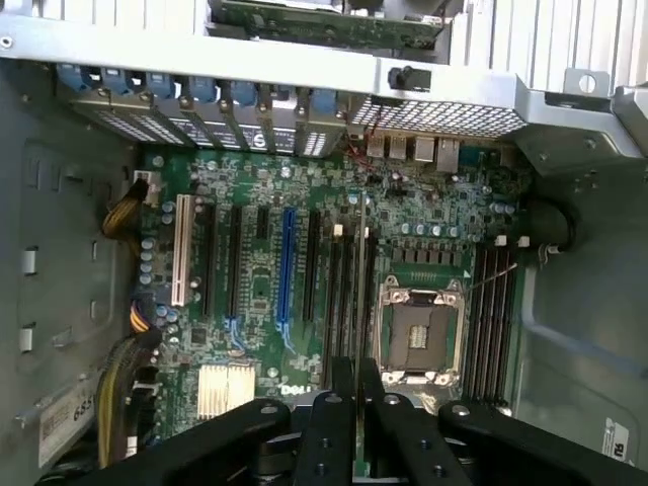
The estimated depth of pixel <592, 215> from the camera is 26.9cm.
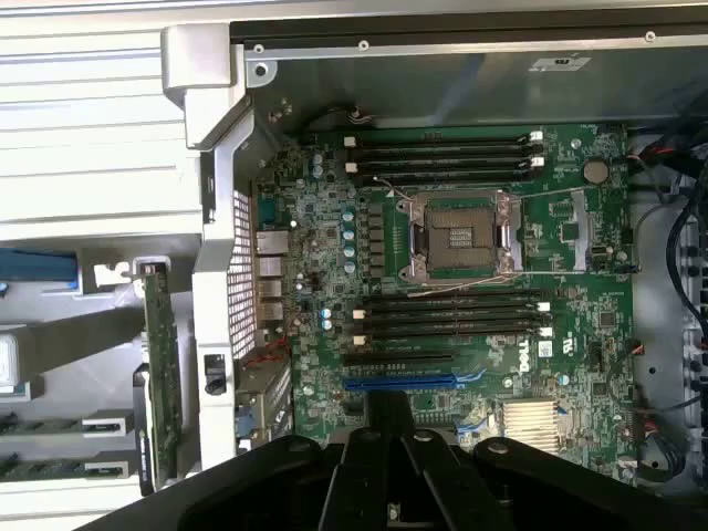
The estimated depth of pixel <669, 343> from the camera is 35.3cm.
